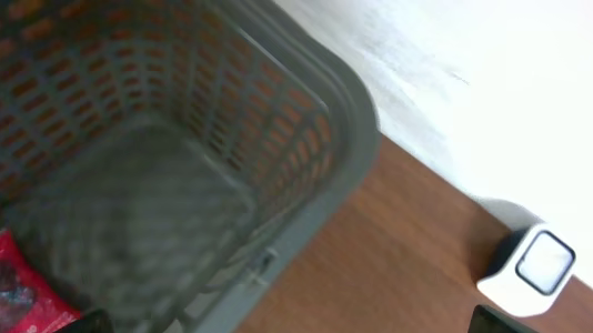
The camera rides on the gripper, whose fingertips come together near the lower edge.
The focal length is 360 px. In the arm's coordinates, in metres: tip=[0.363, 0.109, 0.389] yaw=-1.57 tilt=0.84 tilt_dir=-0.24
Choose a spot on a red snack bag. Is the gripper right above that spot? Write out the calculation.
Red snack bag: pixel (0, 306)
Going straight down, the gripper lands at: (236, 329)
Gap right in the picture ≈ -0.212 m
Gap up in the picture ≈ 0.018 m
Picture right, in the arm's axes = (cos(yaw), sin(yaw)) = (cos(-1.57), sin(-1.57)) = (0.001, -1.000)
Picture up, in the arm's axes = (-sin(yaw), cos(yaw)) = (1.000, 0.001)
Move = gap right × picture right + gap up × picture up = -0.212 × (0.001, -1.000) + 0.018 × (1.000, 0.001) = (0.018, 0.212) m
New position = tip + move = (0.363, 0.109) + (0.018, 0.212) = (0.381, 0.321) m
Length of the move = √(0.018² + 0.212²) = 0.213 m
Lined up (within 0.02 m)? 0.213 ≥ 0.02, so no
